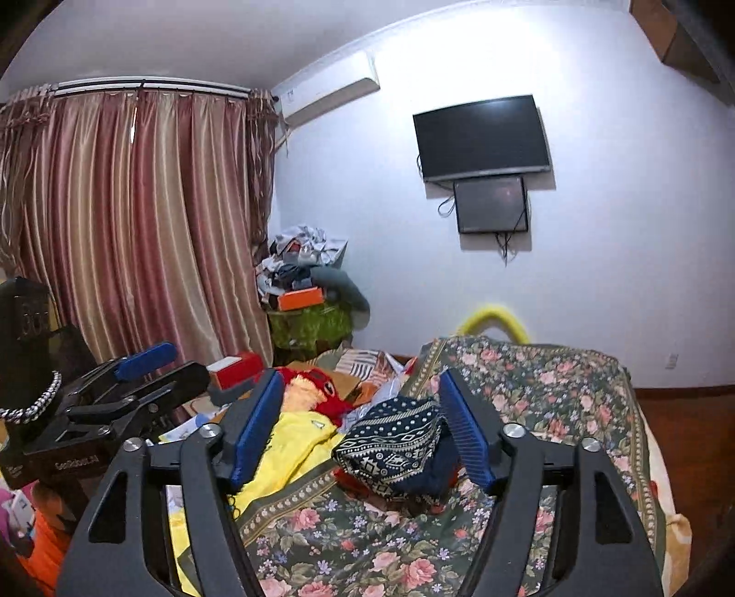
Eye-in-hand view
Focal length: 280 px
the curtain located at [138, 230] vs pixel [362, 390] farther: The curtain located at [138, 230].
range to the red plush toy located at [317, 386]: 833 millimeters.
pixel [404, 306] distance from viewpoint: 1830 millimeters.
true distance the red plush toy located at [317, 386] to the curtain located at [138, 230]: 1466 millimeters.
